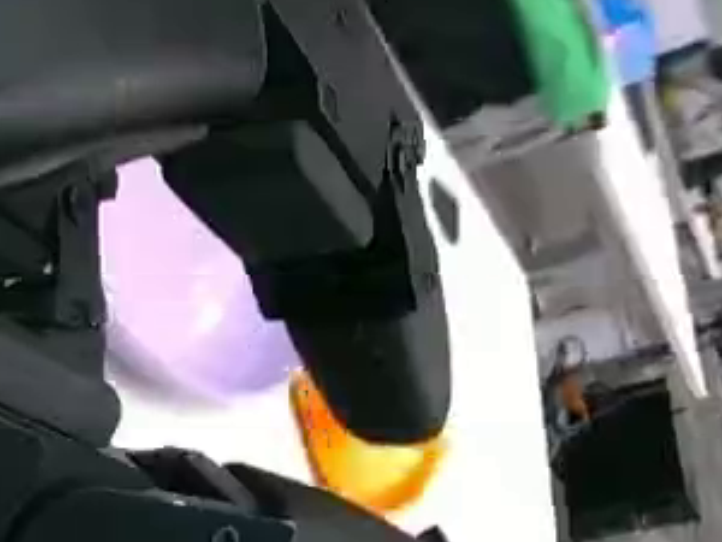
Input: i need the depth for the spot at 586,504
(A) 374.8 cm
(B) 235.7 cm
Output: (B) 235.7 cm
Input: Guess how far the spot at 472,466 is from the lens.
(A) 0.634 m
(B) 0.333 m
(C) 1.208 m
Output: (A) 0.634 m
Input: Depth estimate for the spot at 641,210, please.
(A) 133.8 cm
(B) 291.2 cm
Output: (A) 133.8 cm
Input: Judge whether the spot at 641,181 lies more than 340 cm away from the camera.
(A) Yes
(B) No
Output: (B) No
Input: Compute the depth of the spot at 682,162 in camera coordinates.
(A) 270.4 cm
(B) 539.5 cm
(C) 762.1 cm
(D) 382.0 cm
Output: (A) 270.4 cm
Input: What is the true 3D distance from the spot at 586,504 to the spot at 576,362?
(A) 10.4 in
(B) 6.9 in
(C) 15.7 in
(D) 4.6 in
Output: (C) 15.7 in
